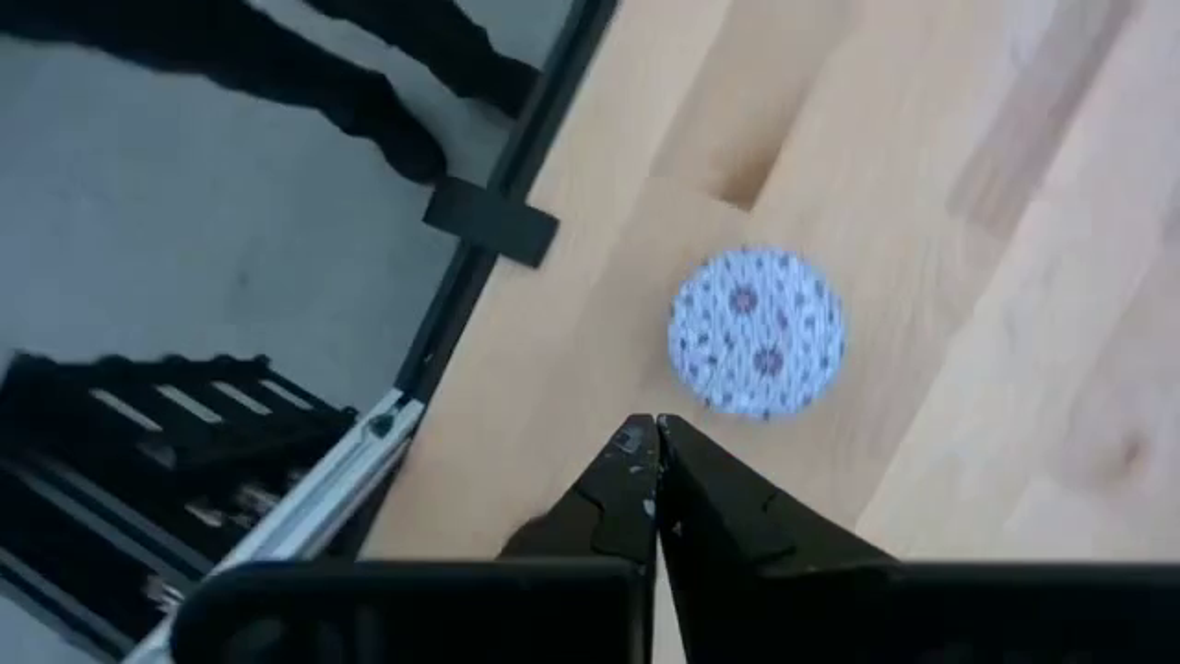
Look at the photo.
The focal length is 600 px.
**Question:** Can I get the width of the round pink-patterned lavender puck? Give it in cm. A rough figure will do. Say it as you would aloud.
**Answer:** six centimetres

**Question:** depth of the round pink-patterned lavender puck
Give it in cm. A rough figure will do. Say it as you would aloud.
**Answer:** twenty-one centimetres

